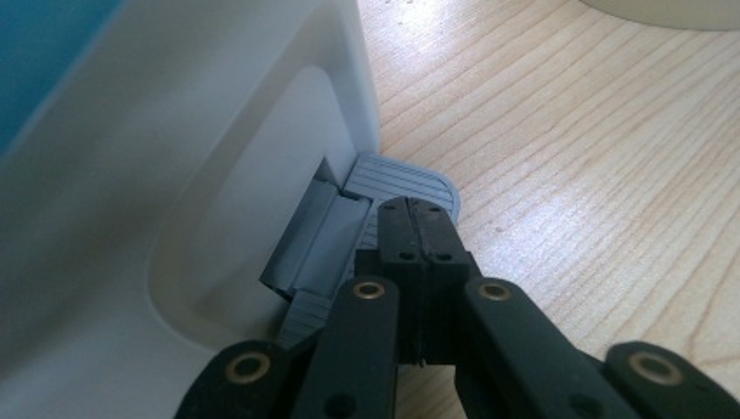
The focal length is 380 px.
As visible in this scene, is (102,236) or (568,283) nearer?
(102,236)

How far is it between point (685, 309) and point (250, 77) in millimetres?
128

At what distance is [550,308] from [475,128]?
0.241 ft

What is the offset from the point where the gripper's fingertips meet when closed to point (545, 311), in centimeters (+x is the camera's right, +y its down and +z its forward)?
(4.2, 2.8, 0.1)

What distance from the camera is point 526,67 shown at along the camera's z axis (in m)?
0.161

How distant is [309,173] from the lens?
0.361 ft

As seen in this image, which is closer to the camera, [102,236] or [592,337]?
[102,236]

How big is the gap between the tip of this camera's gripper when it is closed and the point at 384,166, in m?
0.029

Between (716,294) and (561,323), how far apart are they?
43 millimetres

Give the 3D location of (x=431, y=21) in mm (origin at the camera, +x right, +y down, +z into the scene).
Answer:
(31, -93, 187)

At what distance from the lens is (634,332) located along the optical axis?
0.347 feet

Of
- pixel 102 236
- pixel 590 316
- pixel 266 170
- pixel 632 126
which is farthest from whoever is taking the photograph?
pixel 632 126

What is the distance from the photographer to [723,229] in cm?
11.4

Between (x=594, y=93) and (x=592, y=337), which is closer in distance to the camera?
(x=592, y=337)

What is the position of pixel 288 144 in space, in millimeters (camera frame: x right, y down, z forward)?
(-20, -16, 95)

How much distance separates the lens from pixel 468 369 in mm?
71

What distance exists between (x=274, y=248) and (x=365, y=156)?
1.90 inches

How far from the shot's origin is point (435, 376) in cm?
11.0

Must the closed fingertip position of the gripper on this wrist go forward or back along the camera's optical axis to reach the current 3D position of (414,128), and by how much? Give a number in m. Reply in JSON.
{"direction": "forward", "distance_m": 0.045}

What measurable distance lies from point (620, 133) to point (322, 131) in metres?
0.109

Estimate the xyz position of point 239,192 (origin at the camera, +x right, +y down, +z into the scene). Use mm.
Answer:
(-29, -4, 83)

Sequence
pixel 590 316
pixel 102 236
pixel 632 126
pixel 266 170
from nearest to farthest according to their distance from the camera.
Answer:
pixel 102 236, pixel 266 170, pixel 590 316, pixel 632 126

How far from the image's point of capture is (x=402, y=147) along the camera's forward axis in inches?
6.03

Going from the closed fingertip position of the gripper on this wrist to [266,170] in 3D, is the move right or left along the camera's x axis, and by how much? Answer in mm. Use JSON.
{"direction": "left", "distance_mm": 34}

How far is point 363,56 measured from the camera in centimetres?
10.8

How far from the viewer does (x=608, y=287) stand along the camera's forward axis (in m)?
0.113

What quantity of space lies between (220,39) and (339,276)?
79mm
